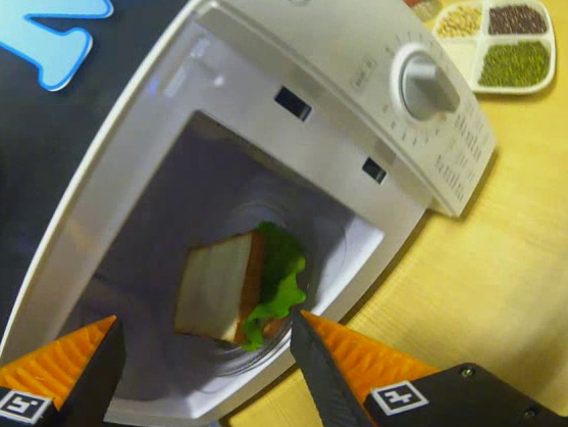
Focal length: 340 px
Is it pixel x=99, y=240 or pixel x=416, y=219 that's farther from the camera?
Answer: Pixel x=416, y=219.
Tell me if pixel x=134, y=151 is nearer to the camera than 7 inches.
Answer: Yep.
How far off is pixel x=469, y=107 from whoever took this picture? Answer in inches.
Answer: 7.4 inches.
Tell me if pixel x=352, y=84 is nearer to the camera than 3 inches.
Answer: Nope.
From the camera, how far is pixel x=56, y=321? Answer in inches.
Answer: 5.6 inches.
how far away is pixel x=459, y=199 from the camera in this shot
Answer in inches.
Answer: 8.8 inches.
